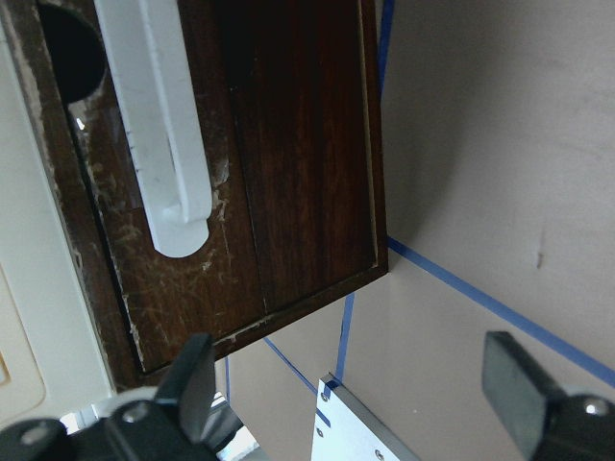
Question: Relative to the claw's center line in the wrist camera, how far up or down is the white handle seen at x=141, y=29 (cm)?
Answer: 11.6 cm up

Question: What forward distance along the gripper's pointing direction separates the fingertips from the white handle (cm)?
Answer: 5.9 cm

Question: State the lateral offset of the white handle with respect to the gripper tips. Report lengths in cm.
Answer: 8.8 cm left

